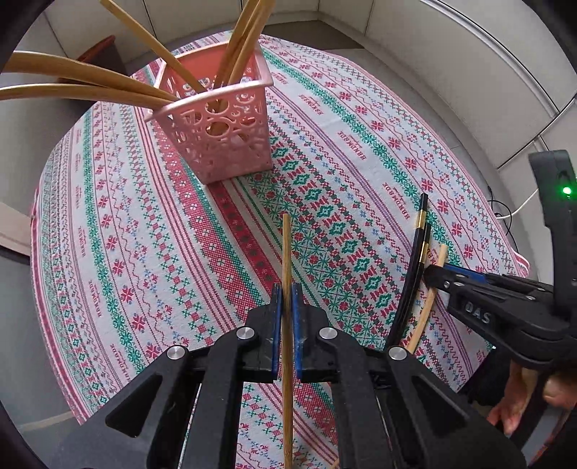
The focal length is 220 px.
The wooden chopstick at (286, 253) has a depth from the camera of 13.1cm.
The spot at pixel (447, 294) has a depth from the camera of 17.0cm.
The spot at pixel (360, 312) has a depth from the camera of 16.6cm.
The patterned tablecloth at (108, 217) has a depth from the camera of 18.2cm.
